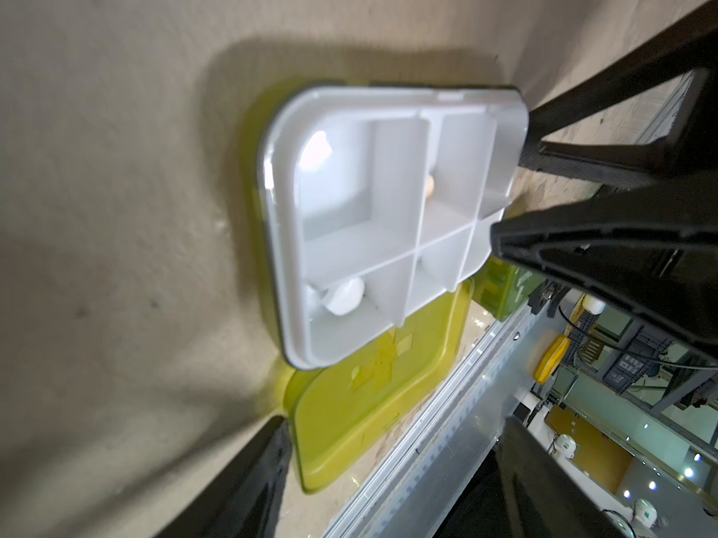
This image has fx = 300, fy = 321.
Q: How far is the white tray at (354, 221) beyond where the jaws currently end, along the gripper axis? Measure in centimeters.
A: 1.6
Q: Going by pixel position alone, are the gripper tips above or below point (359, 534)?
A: above
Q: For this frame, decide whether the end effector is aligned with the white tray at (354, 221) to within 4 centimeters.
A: no
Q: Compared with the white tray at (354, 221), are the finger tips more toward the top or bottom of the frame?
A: bottom
